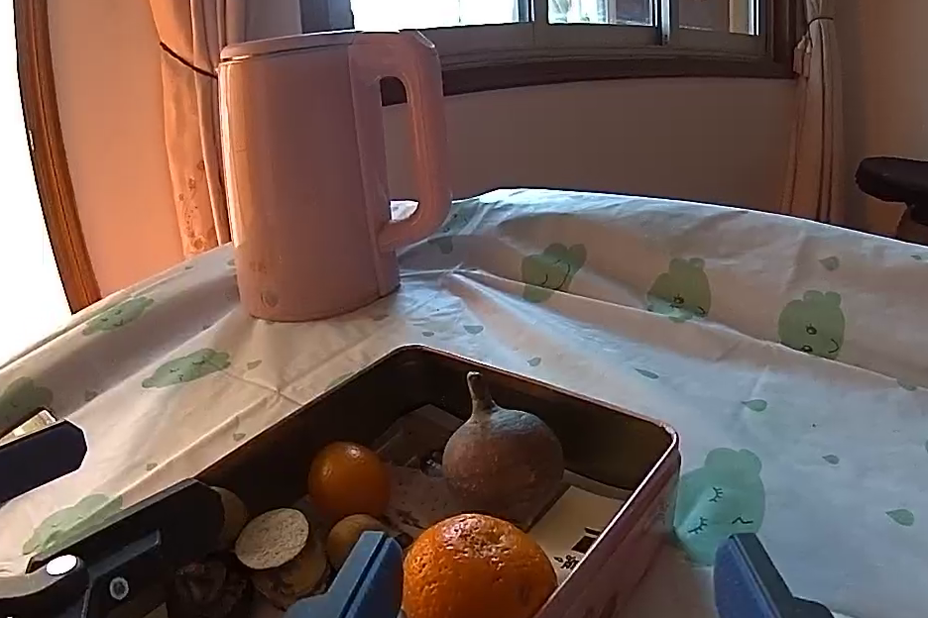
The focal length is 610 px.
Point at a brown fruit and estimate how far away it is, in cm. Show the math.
Location: (501, 459)
Edge pixels: (452, 434), (563, 469)
Size in pixels = √((563 - 452)² + (469 - 434)²) = 116 px
Actual size ≈ 4.6 cm
Depth = focal length × actual size / size in pixels = 610 × 4.6 / 116 = 24.2 cm
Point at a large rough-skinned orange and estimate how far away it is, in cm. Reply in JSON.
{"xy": [479, 578], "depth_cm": 15.8}
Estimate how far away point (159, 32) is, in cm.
72.4
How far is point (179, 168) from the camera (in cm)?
84.0
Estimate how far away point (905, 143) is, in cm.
202.8
